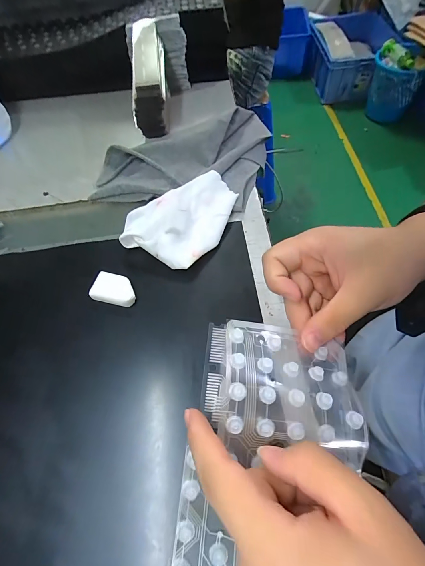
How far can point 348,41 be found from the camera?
85.33 inches

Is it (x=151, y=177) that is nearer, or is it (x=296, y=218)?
(x=151, y=177)

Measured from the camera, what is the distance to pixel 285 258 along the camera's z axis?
22.1cm

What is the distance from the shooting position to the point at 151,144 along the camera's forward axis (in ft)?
1.11

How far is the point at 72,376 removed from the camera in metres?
0.24

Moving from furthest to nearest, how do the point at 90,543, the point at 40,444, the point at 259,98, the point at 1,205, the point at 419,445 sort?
the point at 259,98, the point at 1,205, the point at 419,445, the point at 40,444, the point at 90,543

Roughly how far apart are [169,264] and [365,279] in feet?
0.53

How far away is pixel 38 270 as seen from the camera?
288mm

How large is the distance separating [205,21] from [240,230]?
29.1 cm

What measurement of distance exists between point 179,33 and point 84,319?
372mm

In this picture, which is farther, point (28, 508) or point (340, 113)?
point (340, 113)

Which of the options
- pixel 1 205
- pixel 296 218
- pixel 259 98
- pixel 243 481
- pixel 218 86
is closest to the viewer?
pixel 243 481

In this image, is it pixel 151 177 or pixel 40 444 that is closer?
pixel 40 444

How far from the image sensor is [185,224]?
0.923ft

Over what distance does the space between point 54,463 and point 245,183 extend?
302 millimetres

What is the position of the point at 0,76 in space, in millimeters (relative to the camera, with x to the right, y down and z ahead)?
(-303, -295, 423)

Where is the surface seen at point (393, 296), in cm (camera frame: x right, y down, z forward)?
(12.7, 1.0, 20.8)

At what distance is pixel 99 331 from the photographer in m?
0.25

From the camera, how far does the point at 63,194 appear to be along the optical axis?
0.35 m

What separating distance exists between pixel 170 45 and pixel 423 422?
51.9 cm

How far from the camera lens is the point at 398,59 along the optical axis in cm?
166.9

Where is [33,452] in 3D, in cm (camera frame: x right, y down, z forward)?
(-12.9, 12.2, 21.4)

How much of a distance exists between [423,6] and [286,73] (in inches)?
32.39
